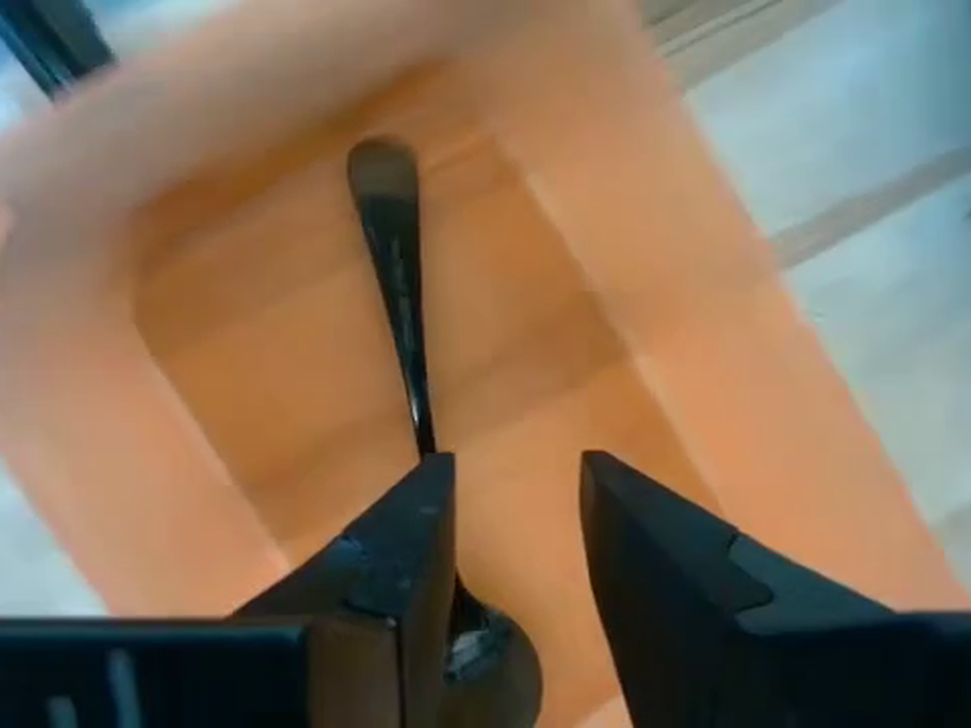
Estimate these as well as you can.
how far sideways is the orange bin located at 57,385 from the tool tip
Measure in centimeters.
Left 11.5 cm
